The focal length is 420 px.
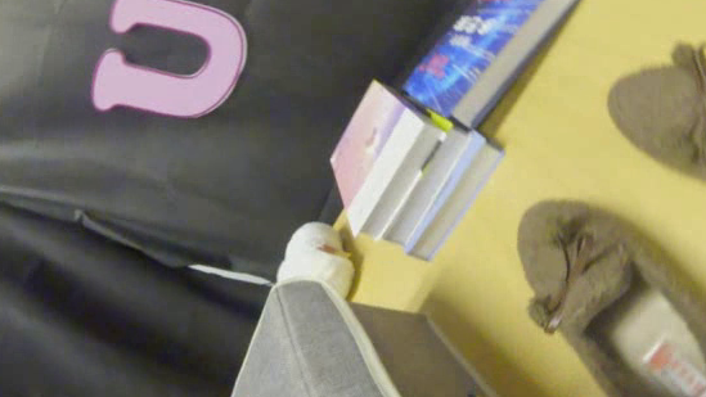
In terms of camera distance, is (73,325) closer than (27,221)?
Yes

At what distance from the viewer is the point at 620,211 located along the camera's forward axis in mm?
284

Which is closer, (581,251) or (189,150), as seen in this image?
(581,251)

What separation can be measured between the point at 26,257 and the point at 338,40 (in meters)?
0.880

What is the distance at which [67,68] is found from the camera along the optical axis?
0.726 m

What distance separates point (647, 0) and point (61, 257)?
1.158 meters

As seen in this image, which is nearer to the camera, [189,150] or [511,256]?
[511,256]

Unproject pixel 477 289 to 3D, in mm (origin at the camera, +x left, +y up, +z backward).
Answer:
(-123, -101, -392)

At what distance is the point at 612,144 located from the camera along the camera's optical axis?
310 millimetres

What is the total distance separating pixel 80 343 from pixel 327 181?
67.3 centimetres

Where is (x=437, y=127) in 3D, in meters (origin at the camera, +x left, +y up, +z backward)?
(-0.088, 0.087, -0.433)

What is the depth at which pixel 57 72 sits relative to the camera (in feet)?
2.378

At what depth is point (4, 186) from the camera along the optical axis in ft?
2.737

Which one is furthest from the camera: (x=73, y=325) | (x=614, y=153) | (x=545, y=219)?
(x=73, y=325)

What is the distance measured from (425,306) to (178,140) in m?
0.683

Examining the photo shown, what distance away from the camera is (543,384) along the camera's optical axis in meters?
0.278

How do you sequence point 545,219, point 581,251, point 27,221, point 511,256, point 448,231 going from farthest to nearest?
1. point 27,221
2. point 448,231
3. point 511,256
4. point 545,219
5. point 581,251

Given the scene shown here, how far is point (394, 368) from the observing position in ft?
0.917

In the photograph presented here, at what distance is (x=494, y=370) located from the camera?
32.8 centimetres

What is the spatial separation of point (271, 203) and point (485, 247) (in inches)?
25.75

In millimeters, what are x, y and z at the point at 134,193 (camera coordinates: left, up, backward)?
(520, 27, -914)

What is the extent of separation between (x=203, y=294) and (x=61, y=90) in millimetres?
647

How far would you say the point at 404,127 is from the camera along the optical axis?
467 millimetres
